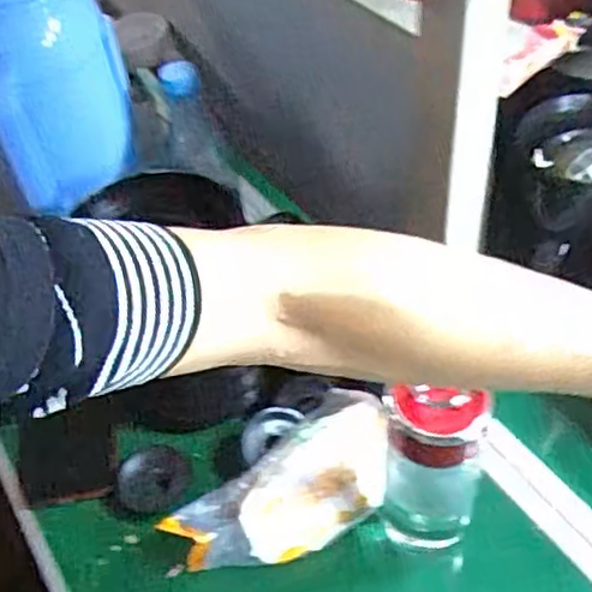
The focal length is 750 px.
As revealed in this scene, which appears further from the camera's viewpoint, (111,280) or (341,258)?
(341,258)

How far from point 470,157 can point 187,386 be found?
318 millimetres

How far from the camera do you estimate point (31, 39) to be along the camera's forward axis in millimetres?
593

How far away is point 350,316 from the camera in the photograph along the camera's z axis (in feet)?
1.06

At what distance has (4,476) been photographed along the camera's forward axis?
0.64 metres

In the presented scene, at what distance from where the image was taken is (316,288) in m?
0.32

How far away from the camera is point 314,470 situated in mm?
571

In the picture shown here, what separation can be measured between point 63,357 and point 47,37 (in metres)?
0.42

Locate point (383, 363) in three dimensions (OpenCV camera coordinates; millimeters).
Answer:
(40, 31, 346)

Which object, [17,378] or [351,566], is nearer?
[17,378]

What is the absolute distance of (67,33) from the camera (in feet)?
1.99

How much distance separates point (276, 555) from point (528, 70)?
37.8 cm

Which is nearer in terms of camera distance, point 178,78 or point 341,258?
point 341,258

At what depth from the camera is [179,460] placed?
0.64 m

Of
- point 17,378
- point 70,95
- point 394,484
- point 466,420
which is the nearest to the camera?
point 17,378

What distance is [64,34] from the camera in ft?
1.98

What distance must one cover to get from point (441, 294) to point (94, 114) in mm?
402

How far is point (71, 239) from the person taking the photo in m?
0.27

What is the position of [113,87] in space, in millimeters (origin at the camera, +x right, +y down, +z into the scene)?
(-151, -173, 635)

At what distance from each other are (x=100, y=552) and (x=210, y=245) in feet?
1.22

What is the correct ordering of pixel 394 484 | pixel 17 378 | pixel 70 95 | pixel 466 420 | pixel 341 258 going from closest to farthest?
pixel 17 378
pixel 341 258
pixel 466 420
pixel 394 484
pixel 70 95

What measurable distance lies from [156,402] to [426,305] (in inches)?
14.85

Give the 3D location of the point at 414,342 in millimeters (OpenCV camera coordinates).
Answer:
(53, 21, 335)
